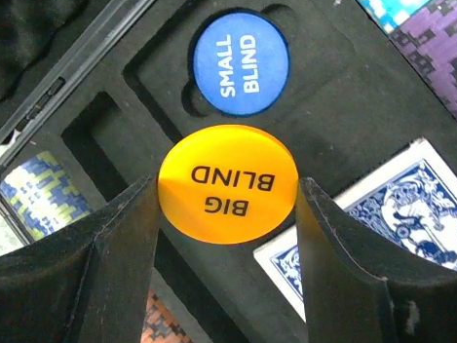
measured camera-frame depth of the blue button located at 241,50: 20 cm
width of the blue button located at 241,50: 5 cm
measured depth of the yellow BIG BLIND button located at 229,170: 14 cm
